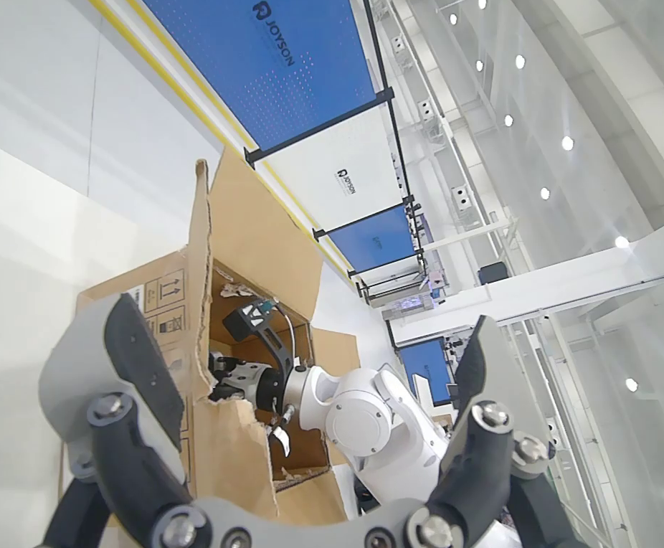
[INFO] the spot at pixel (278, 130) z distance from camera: 2.47 m.
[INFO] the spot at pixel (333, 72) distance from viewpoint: 2.16 m.
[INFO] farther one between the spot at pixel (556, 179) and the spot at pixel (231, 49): The spot at pixel (556, 179).
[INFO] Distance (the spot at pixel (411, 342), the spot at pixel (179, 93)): 5.81 m.
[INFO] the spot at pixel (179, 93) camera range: 2.01 m.
